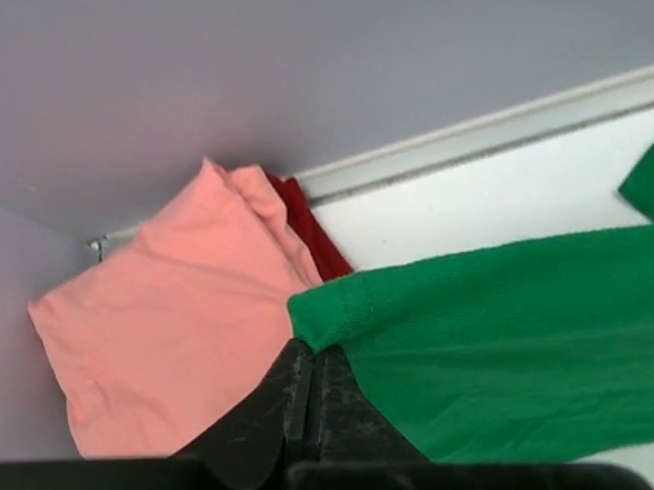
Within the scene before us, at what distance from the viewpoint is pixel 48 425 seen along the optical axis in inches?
21.45

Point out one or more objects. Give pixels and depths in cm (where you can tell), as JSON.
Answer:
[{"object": "salmon pink t-shirt", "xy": [178, 314], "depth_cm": 49.9}, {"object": "dark red t-shirt", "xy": [306, 223], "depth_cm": 53.4}, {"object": "cloth", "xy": [572, 354]}]

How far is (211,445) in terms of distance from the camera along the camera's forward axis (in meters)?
0.08

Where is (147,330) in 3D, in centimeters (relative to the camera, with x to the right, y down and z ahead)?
(-14.9, 7.1, 50.3)

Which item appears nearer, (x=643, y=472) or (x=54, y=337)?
(x=643, y=472)

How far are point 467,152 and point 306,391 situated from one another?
0.46 meters

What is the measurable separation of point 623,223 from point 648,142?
0.07 metres

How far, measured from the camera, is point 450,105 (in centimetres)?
52.2

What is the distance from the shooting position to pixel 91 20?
1.300ft

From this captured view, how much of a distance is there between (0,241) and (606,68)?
1.809 feet

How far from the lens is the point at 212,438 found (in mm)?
87

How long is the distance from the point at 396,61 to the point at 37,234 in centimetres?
39.0

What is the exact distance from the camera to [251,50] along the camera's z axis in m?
0.44

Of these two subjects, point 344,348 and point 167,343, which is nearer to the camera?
point 344,348

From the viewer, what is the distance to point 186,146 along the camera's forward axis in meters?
0.53

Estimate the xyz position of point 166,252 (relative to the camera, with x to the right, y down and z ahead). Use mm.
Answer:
(-139, 7, 527)

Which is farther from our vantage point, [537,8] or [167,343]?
[167,343]

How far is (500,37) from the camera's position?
1.486 ft
